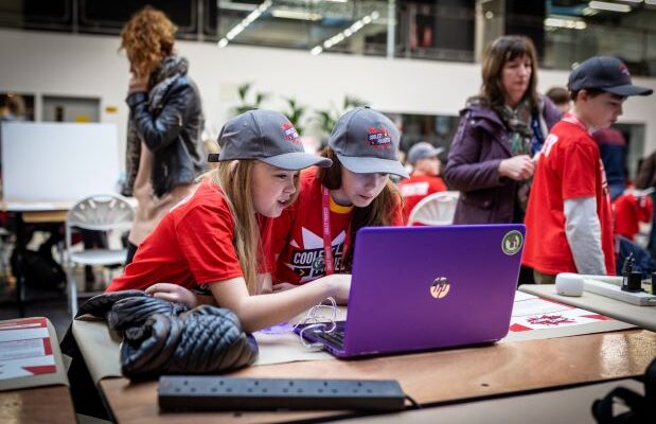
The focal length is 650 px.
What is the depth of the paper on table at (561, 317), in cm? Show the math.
Edge pixels: (514, 295), (635, 326)
Real size ≈ 29.6 cm
Apparent size = √((635 - 514)² + (326 - 295)²) = 125 px
Depth = focal length · real size / apparent size = 650 · 29.6 / 125 = 153.9 cm
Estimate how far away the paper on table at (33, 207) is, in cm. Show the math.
Edge pixels: (0, 206), (59, 207)
Real size ≈ 38.5 cm
Apparent size = √((59 - 0)² + (207 - 206)²) = 59 px
Depth = focal length · real size / apparent size = 650 · 38.5 / 59 = 424.2 cm
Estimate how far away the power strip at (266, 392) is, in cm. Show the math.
Edge pixels: (157, 394), (404, 394)
Real size ≈ 37.2 cm
Apparent size = 404 - 157 = 247 px
Depth = focal length · real size / apparent size = 650 · 37.2 / 247 = 97.9 cm
